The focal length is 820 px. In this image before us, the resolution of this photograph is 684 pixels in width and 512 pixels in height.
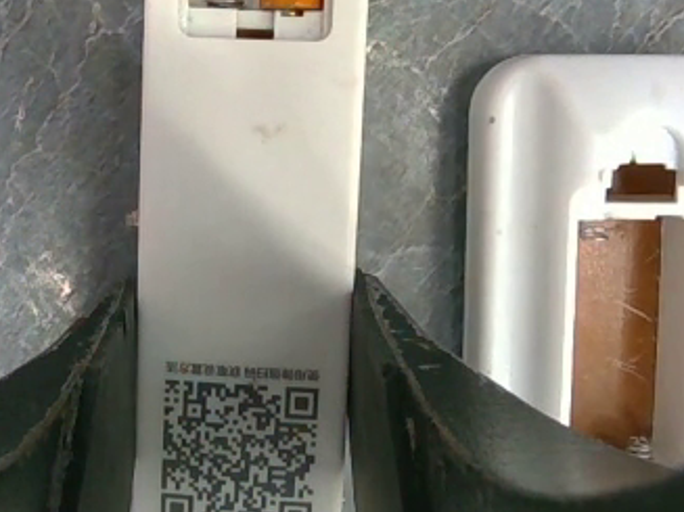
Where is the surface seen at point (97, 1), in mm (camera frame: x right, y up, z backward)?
(-44, 45, -140)

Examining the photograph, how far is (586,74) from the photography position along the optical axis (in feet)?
0.452

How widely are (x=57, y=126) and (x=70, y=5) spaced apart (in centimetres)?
2.2

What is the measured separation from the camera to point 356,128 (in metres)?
0.129

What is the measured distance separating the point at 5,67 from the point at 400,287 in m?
0.083

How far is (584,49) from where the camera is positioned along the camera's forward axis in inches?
6.12

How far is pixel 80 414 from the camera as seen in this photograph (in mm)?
87

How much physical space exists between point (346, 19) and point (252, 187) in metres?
0.030

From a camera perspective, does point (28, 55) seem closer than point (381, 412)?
No

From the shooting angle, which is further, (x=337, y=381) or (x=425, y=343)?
(x=337, y=381)

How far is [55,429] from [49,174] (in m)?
0.074

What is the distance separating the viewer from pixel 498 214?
0.470 ft

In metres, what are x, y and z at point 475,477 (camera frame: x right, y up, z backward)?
(0.010, -0.017, -0.064)

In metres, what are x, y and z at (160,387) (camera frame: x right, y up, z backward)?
(-0.030, -0.022, -0.136)

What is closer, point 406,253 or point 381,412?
point 381,412

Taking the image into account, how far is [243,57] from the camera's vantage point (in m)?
0.125

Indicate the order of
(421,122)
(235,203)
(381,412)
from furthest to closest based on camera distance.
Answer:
1. (421,122)
2. (235,203)
3. (381,412)

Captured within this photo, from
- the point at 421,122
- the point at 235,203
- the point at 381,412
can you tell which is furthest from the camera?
the point at 421,122

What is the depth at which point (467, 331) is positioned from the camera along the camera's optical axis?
152mm

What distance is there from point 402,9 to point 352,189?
0.040 m

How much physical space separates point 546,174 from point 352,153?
3.4 centimetres

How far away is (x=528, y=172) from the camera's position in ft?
0.460

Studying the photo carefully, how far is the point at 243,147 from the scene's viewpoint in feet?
0.419
